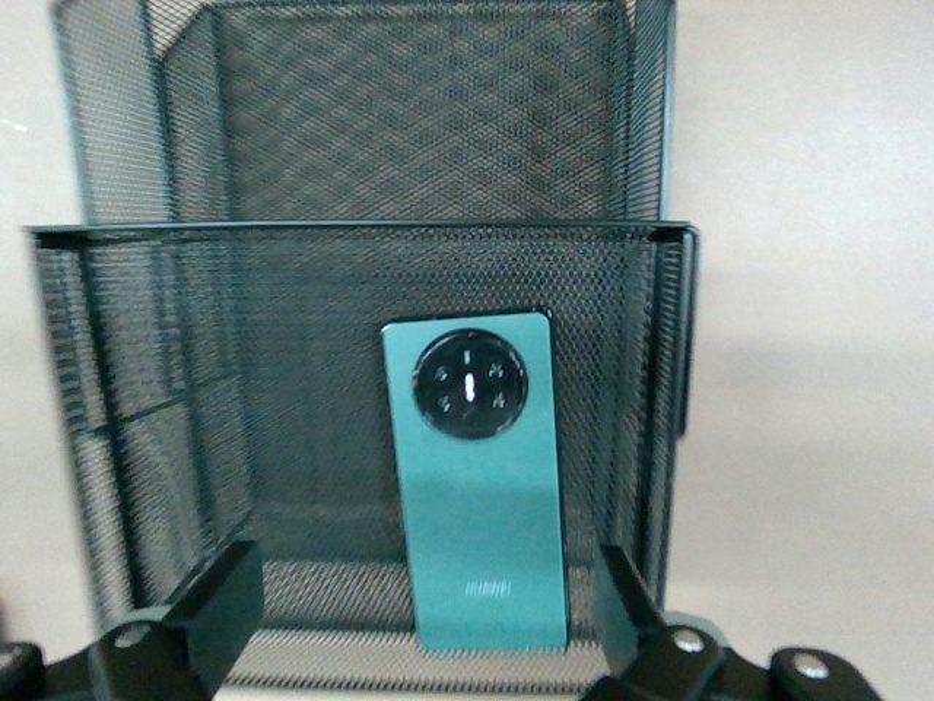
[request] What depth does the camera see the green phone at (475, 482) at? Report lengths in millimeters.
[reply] 243 mm.
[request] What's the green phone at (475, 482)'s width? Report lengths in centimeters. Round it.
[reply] 7 cm.
